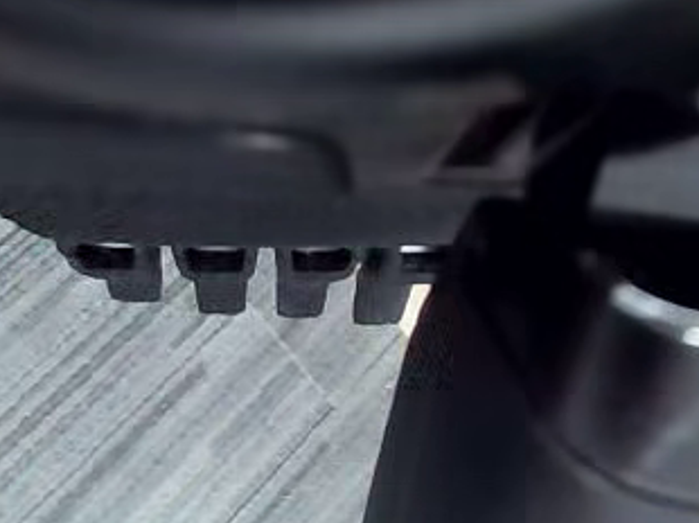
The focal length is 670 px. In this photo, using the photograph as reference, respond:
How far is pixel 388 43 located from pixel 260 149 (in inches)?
0.48

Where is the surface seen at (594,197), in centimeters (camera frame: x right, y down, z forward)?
(1.6, -0.4, 4.8)

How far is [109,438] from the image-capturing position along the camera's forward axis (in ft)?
1.854

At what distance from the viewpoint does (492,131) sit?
50 millimetres

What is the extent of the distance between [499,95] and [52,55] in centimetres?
2.9

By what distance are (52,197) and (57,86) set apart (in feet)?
0.064

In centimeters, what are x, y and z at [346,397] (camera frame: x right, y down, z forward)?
(-0.3, 14.2, 69.5)

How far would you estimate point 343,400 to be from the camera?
0.693 meters

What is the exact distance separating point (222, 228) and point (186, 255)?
0.105 feet

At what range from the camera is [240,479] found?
0.622 m

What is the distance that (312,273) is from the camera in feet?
0.360

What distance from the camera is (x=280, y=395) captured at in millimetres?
657

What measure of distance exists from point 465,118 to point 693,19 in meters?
0.013

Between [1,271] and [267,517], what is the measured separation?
0.336 meters

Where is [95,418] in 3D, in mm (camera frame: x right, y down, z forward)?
(-225, 136, 562)

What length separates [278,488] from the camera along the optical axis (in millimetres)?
641

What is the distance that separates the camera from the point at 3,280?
54.4cm

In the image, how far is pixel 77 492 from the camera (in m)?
0.544
